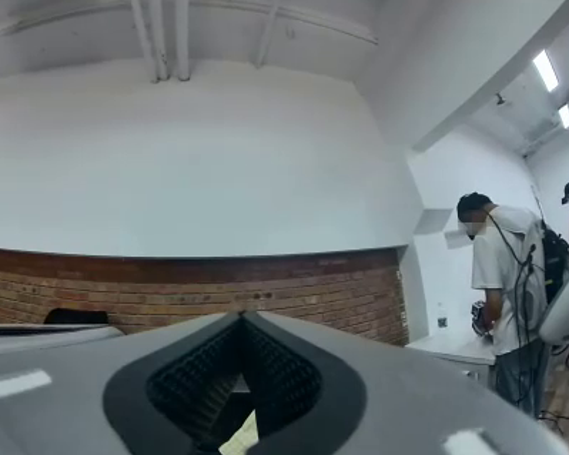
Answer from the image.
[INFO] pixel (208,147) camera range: 1.3m
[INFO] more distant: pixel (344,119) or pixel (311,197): Pixel (344,119)
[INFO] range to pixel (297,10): 1.3m
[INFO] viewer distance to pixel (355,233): 1.5m
